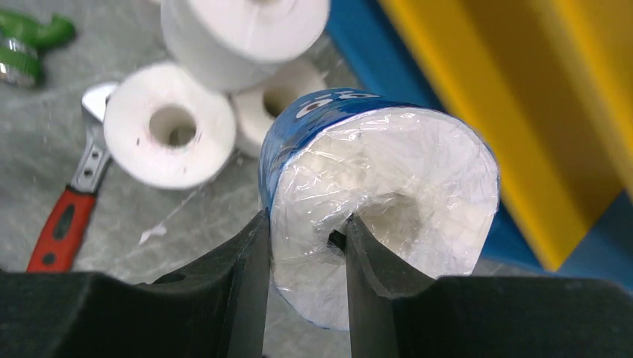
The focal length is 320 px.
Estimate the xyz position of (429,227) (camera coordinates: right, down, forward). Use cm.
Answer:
(4.8, 2.3, 14.6)

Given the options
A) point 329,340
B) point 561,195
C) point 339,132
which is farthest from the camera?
point 329,340

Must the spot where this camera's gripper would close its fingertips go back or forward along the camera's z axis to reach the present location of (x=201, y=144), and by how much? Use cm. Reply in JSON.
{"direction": "forward", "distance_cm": 14.6}

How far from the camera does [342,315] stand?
0.149 metres

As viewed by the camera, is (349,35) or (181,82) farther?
(349,35)

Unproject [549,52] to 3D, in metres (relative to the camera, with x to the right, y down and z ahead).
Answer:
(0.284, -0.156, 0.401)

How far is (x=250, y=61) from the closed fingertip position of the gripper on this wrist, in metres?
0.134

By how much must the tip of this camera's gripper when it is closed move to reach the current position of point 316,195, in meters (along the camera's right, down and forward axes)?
(0.004, -0.012, -0.018)

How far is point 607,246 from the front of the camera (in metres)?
0.392

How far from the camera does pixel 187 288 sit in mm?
62

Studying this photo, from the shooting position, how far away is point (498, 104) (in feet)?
1.232

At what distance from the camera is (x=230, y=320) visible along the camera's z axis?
0.249 feet

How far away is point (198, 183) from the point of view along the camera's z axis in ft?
0.965

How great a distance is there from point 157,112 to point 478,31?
1.155ft

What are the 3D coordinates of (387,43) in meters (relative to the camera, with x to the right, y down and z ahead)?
(0.096, -0.199, 0.479)

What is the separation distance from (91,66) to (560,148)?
22.53 inches

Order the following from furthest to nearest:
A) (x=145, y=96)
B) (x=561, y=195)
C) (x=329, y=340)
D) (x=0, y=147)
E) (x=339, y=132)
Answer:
(x=329, y=340)
(x=561, y=195)
(x=0, y=147)
(x=145, y=96)
(x=339, y=132)

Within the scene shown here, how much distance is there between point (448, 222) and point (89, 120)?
386 millimetres

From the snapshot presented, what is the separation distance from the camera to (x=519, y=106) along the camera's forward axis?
15.19 inches

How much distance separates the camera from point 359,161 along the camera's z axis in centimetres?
13.3

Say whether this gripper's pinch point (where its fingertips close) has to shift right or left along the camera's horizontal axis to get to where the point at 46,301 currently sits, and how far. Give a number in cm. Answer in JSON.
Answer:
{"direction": "left", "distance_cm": 2.2}

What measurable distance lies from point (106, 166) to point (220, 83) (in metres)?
0.192

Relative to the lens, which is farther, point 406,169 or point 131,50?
point 131,50

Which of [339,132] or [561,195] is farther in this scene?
[561,195]

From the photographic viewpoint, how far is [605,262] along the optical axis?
0.377 metres

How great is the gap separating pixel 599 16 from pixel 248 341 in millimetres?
312

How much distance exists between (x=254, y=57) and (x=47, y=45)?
0.282 metres
